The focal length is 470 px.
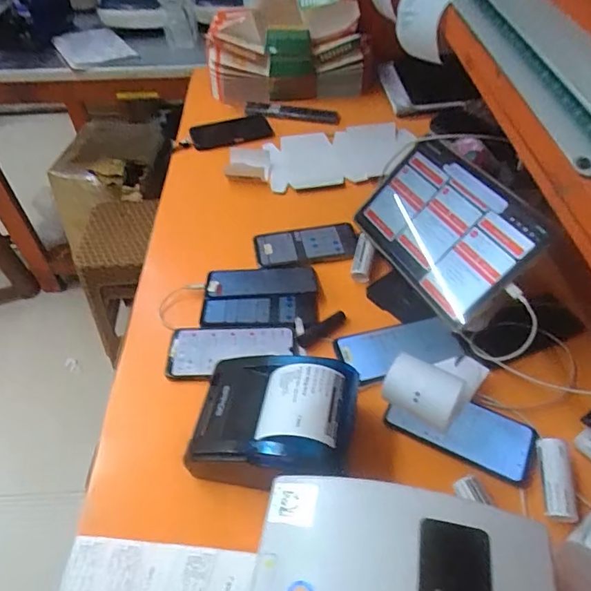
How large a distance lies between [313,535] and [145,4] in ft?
4.272

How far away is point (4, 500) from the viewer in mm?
1312

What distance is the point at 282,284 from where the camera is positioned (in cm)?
69.2

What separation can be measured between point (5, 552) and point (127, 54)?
1376 mm

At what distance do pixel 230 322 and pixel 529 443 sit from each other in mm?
399

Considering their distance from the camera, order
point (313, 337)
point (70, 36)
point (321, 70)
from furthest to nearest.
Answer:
point (70, 36), point (321, 70), point (313, 337)

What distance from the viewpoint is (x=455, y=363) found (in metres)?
0.593

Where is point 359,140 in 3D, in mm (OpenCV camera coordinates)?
(132, -320, 966)

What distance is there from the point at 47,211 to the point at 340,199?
1158mm

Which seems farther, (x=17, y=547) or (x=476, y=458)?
(x=17, y=547)

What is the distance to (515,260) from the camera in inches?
22.03

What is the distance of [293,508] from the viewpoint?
368mm

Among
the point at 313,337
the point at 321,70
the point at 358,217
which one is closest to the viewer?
the point at 313,337

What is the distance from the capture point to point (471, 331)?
2.056 feet

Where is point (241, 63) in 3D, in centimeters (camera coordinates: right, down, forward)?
(-11.6, -50.6, 102.0)

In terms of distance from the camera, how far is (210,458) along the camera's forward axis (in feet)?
1.545

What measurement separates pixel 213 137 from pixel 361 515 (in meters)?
0.890

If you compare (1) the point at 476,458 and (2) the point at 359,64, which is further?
(2) the point at 359,64

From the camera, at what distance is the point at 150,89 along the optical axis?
1197 mm

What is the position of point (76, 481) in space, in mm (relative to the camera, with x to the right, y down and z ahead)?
(-637, 541, 1361)

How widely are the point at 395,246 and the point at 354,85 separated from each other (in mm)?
618

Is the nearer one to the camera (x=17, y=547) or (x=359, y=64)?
(x=359, y=64)

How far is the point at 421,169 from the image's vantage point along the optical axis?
66.9 cm
